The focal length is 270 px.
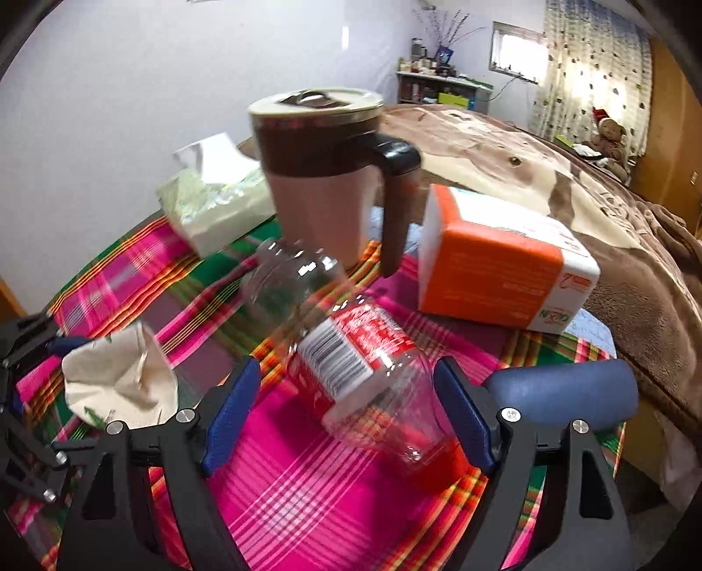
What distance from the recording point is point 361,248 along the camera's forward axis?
0.714 feet

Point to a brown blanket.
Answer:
[614,229]

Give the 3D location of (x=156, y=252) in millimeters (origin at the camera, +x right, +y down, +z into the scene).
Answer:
(-215, -44, 253)

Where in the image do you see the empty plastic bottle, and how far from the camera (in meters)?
[351,364], 0.108 meters

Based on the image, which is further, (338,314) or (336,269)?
(336,269)

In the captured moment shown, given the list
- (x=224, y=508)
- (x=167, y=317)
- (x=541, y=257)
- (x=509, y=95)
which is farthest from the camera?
(x=509, y=95)

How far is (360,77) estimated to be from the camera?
145.9cm

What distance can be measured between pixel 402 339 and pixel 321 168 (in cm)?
11.0

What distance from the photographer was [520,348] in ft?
0.561

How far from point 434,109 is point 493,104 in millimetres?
1277

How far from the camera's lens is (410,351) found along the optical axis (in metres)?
0.114

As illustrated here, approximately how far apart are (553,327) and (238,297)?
0.865 ft

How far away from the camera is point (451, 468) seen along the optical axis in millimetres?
116

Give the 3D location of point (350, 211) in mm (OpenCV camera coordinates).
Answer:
(4, -55, 181)

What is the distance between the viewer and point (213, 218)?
0.716 feet

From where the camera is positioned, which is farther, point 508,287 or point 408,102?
point 408,102

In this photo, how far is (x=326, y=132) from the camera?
0.135 meters

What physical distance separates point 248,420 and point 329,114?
0.604 ft

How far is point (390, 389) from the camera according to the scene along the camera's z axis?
0.105 m
